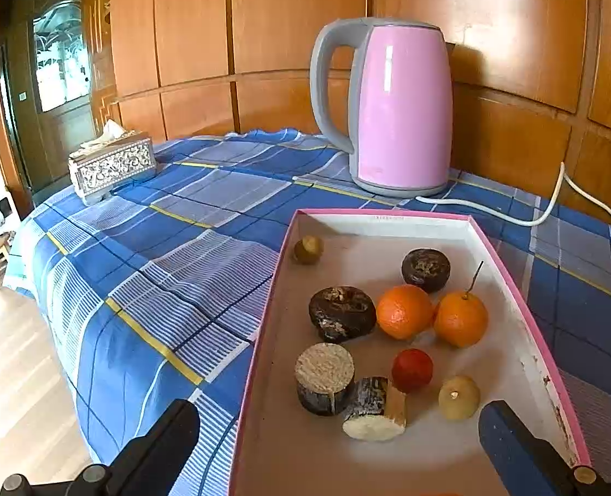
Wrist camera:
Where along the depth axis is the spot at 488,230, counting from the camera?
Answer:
roughly 0.357 m
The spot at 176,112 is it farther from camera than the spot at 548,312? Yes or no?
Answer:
yes
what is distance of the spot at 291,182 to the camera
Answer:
roughly 0.509 m
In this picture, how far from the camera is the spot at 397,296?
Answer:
roughly 0.215 m
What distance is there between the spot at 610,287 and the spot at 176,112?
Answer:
roughly 1.150 m
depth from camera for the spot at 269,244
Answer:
roughly 0.358 m
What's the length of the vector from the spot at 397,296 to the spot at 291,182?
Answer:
roughly 0.333 m
